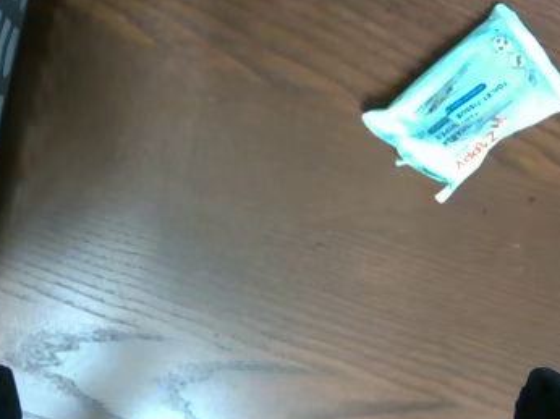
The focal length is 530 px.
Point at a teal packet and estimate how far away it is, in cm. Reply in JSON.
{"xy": [492, 89], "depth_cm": 34.1}
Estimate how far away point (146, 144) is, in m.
0.338
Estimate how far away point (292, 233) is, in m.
0.362
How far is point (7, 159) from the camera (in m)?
0.324
